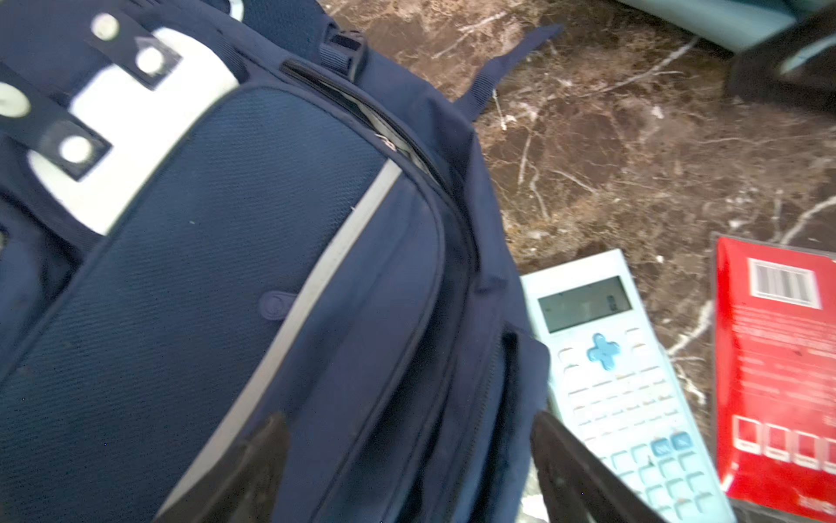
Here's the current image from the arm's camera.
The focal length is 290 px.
To bring the bag strap at 471,104 horizontally closer to the pale blue calculator at 619,404, is moving it leftward in the image the wrong way? -> yes
If you read the image row by row starting at the bottom edge, which of the bag strap at 471,104 or the pale blue calculator at 619,404 comes up first? -> the pale blue calculator
After turning this image a quarter turn clockwise, is the pale blue calculator at 619,404 above or below the bag strap at 471,104? -> below
